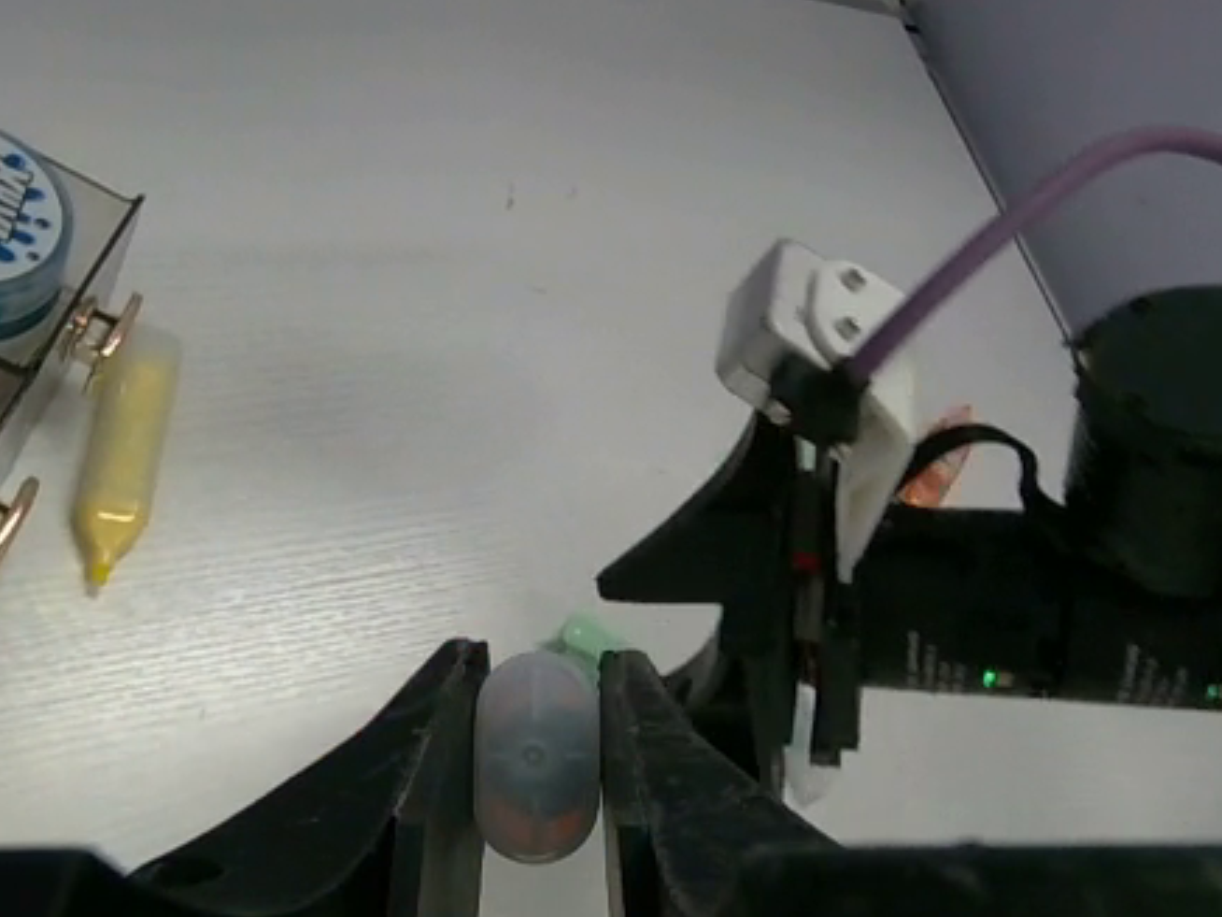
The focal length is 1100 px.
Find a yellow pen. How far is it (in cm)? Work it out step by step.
Location: (121, 461)
Edge pixels: (88, 452), (159, 467)
Apparent span = √((159 − 88)² + (467 − 452)²) = 73 px
True span ≈ 2.4 cm
Depth = focal length × true span ÷ apparent span = 1100 × 2.4 ÷ 73 = 36.2 cm
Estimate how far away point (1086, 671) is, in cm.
30.2
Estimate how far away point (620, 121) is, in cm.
62.3
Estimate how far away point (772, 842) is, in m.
0.08
